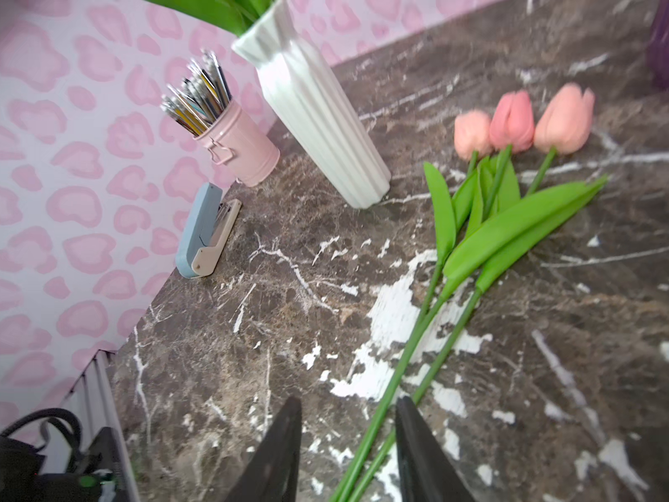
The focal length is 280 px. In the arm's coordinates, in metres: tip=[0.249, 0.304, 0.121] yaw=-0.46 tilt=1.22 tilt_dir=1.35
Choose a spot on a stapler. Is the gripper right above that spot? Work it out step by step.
Stapler: at (210, 220)
Going straight down, the gripper lands at: (450, 452)
Gap right in the image ~ -0.307 m
Gap up in the image ~ 0.304 m
Image right, in the arm's axes = (cos(yaw), sin(yaw)) = (cos(-0.46), sin(-0.46)) = (0.896, -0.444)
Image up, in the arm's axes = (-sin(yaw), cos(yaw)) = (0.444, 0.896)
Move = gap right * image right + gap up * image up = -0.307 * (0.896, -0.444) + 0.304 * (0.444, 0.896) = (-0.140, 0.409) m
New position = tip + move = (0.249, 0.304) + (-0.140, 0.409) = (0.109, 0.713) m
Distance to move = sqrt((-0.140)**2 + 0.409**2) = 0.432 m
Lined up (within 0.02 m)? 0.432 >= 0.02, so no
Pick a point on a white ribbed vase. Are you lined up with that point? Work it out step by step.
White ribbed vase: at (302, 91)
Going straight down, the gripper lands at: (450, 452)
Gap right in the image ~ -0.026 m
Gap up in the image ~ 0.210 m
Image right, in the arm's axes = (cos(yaw), sin(yaw)) = (cos(-0.46), sin(-0.46)) = (0.896, -0.444)
Image up, in the arm's axes = (-sin(yaw), cos(yaw)) = (0.444, 0.896)
Move = gap right * image right + gap up * image up = -0.026 * (0.896, -0.444) + 0.210 * (0.444, 0.896) = (0.070, 0.200) m
New position = tip + move = (0.249, 0.304) + (0.070, 0.200) = (0.319, 0.504) m
Distance to move = sqrt(0.070**2 + 0.200**2) = 0.212 m
Lined up (within 0.02 m)? 0.212 >= 0.02, so no
